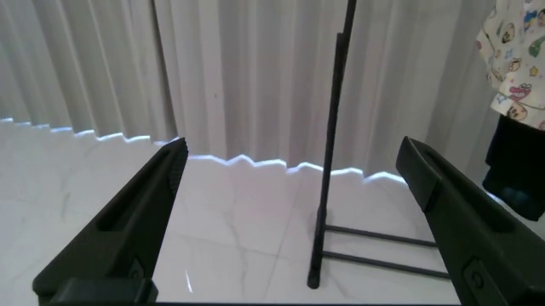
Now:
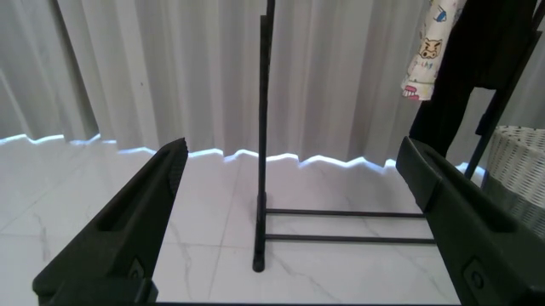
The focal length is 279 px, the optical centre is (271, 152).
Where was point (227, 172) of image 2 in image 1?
[290, 184]
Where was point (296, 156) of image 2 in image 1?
[361, 172]
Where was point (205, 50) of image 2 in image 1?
[278, 64]
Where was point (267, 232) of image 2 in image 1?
[325, 249]
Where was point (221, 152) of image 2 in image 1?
[285, 163]
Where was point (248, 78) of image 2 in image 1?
[317, 92]
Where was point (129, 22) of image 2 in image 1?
[213, 38]
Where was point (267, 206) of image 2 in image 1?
[327, 223]
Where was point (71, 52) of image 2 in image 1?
[162, 64]
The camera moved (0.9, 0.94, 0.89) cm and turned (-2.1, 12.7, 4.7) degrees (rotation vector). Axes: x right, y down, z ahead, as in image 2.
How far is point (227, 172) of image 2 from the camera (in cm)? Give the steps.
Match in image 1: (290, 184)
Lens distortion: small
Corrected for the turn = (290, 184) rotated by (2.1, -12.7, -4.7) degrees = (230, 175)
Shift in x = 230 − 227 = 3 px, too small to triangulate
Depth by eye ≈ 138.7 cm
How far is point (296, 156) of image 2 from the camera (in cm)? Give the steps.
Match in image 1: (361, 172)
Lens distortion: small
Corrected for the turn = (361, 172) rotated by (2.1, -12.7, -4.7) degrees = (297, 156)
Shift in x = 297 − 296 = 1 px, too small to triangulate
Depth by eye ≈ 156.1 cm
